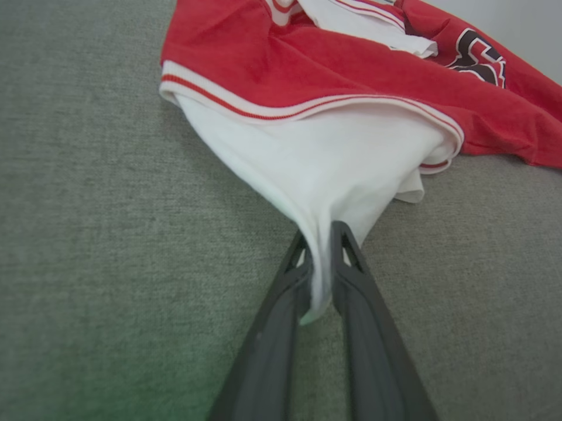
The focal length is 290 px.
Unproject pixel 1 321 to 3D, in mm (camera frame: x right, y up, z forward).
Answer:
(-78, -31, 86)

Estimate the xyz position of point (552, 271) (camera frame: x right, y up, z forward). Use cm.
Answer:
(15.9, -3.6, 14.7)

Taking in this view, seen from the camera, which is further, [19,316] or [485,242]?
[485,242]

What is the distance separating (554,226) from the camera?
6.47 inches

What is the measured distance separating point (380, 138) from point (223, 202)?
0.252 ft

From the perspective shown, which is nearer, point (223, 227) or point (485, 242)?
point (223, 227)

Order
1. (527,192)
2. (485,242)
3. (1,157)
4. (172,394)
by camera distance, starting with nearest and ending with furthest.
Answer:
(172,394) < (1,157) < (485,242) < (527,192)

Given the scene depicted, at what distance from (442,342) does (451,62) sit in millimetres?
235

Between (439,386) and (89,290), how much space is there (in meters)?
0.131

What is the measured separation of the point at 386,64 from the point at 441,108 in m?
0.044

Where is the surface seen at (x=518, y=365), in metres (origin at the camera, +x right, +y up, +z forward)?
(0.111, -0.074, 0.120)

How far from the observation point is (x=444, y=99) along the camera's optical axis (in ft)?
0.568

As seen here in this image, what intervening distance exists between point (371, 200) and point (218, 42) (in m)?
0.100

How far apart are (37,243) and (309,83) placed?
131mm

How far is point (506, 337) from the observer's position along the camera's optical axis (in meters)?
0.124

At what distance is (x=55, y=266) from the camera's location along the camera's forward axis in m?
0.096

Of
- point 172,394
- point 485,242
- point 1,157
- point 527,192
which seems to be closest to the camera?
point 172,394

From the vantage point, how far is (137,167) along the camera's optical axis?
118mm

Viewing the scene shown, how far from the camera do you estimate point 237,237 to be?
11.4cm

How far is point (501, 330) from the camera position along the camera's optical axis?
125 millimetres

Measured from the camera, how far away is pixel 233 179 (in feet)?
0.417

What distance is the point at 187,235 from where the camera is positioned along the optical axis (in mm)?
110

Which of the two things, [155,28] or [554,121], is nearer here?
[155,28]
